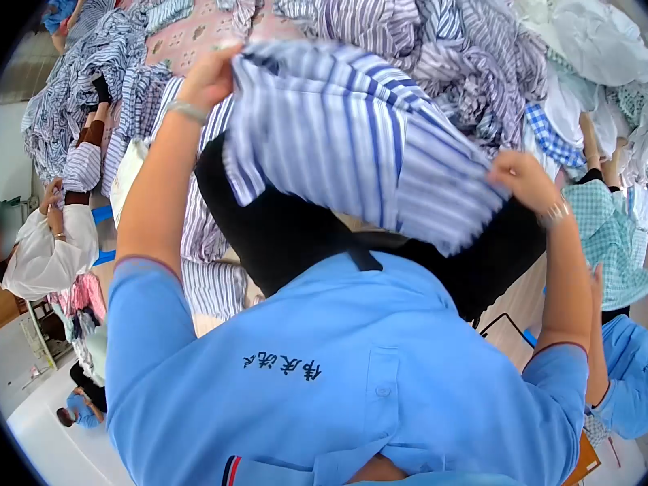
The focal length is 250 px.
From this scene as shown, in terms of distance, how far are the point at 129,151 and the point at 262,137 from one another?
819 millimetres

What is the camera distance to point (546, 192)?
21.4cm

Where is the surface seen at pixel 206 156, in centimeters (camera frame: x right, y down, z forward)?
(-18.7, -13.5, 34.4)

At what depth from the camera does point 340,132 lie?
0.270m

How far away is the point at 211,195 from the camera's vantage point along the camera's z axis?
372 millimetres

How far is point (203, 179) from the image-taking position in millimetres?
359

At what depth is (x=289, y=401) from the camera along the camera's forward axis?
0.496ft

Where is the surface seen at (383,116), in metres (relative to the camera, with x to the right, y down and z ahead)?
(0.066, -0.146, 0.254)

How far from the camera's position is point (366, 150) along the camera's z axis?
0.913 ft

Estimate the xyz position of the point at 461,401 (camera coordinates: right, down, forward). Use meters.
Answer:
(0.113, 0.136, 0.154)

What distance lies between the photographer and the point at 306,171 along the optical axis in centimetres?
30.2

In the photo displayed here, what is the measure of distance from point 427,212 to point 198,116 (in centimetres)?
34.1

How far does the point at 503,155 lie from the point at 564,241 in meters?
0.145

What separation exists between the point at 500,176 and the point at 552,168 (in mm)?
625

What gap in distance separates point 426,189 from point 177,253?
329 mm

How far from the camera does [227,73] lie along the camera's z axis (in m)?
0.293

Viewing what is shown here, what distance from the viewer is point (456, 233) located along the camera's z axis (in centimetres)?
33.2
